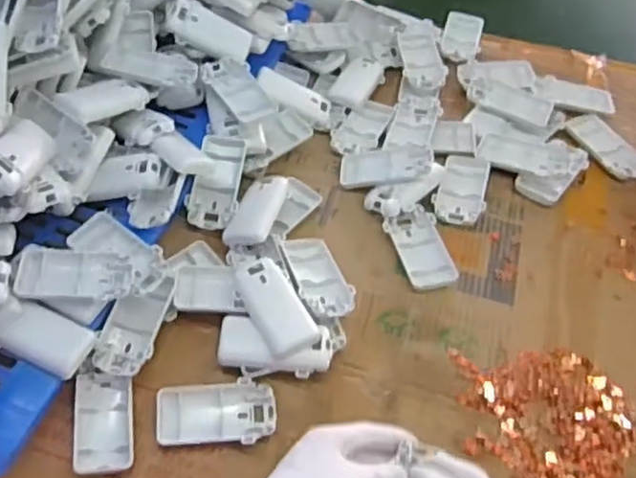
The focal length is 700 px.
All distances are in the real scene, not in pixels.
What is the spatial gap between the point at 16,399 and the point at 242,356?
18.0 centimetres

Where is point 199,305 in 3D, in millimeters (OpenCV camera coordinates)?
(-104, 57, 609)

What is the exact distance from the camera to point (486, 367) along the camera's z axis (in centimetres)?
62.5

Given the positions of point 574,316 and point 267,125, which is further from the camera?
point 267,125

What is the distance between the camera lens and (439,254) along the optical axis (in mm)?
673

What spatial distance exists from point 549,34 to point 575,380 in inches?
63.68

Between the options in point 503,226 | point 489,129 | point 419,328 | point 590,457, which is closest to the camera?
point 590,457

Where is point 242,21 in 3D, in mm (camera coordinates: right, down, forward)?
(-83, -236, 751)

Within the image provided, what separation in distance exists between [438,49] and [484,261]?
1.000 ft

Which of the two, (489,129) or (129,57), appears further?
(489,129)

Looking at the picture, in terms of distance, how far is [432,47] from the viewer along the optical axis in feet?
2.83

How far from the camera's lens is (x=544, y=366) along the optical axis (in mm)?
627

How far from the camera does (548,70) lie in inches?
34.83

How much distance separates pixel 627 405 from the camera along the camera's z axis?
0.61 m

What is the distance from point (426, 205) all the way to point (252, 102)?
0.20 metres

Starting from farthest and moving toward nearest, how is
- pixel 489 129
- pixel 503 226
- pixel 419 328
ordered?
pixel 489 129 → pixel 503 226 → pixel 419 328

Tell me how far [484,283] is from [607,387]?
13.3cm

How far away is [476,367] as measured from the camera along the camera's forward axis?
62.2 cm

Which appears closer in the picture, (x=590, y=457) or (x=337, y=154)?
(x=590, y=457)

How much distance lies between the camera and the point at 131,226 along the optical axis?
623 mm

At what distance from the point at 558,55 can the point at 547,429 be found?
51.2cm

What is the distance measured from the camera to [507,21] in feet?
6.77

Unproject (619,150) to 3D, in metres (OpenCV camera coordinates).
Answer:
(0.321, -0.096, 0.786)
